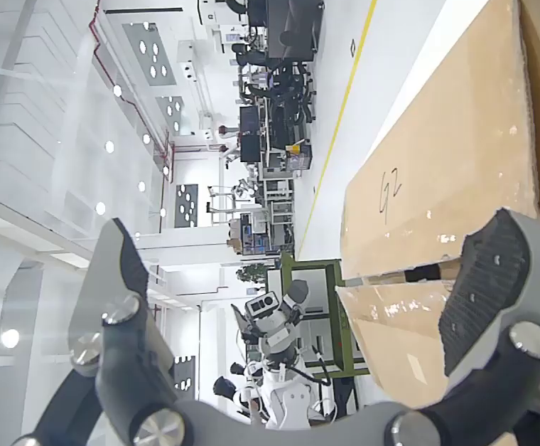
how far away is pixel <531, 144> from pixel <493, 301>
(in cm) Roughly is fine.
Roughly 9 cm

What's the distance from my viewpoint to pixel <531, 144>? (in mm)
Roughly 130 mm

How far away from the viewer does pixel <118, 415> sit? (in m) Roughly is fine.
Roughly 0.07 m

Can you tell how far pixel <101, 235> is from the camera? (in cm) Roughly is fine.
Roughly 11 cm

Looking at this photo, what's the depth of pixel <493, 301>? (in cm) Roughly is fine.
Roughly 8 cm

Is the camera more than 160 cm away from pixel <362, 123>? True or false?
True

